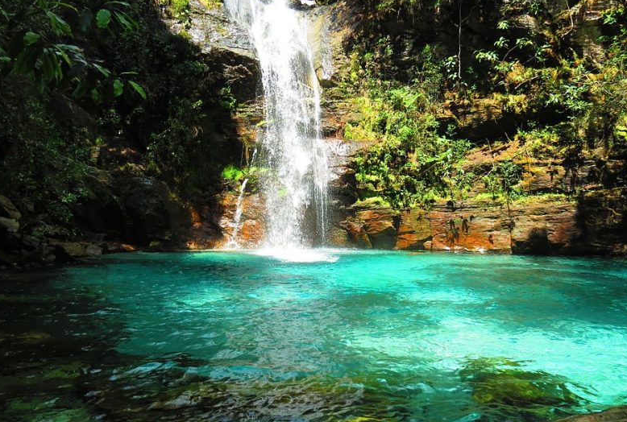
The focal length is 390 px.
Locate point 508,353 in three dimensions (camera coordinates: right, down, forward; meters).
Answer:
(1.70, 1.24, 3.48)

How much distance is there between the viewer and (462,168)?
41.5ft

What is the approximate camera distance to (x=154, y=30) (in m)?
15.4

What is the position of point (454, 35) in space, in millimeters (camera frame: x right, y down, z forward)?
(5357, -6688, 14924)

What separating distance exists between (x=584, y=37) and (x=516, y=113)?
133 inches

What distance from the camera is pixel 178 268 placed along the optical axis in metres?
8.17

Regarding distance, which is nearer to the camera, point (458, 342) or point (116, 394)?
point (116, 394)

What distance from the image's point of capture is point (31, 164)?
745 cm

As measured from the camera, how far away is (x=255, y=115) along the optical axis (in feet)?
49.3

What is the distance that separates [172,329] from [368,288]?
10.5 feet

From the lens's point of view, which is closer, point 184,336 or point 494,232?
point 184,336

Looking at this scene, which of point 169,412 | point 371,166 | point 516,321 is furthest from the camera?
point 371,166

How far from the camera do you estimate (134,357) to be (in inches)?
127

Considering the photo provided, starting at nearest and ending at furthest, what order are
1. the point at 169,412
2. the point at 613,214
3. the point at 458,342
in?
the point at 169,412 → the point at 458,342 → the point at 613,214

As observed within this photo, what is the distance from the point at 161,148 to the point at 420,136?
9219 mm

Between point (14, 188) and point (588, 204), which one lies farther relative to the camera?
point (588, 204)

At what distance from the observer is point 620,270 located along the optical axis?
794 cm

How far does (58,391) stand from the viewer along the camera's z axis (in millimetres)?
2509

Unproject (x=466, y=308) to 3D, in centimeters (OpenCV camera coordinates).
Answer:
(193, 124, 504)

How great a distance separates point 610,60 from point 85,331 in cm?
1545

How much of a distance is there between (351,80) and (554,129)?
7522mm

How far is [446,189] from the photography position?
12.3 meters

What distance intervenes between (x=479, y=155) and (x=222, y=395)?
12.3 m
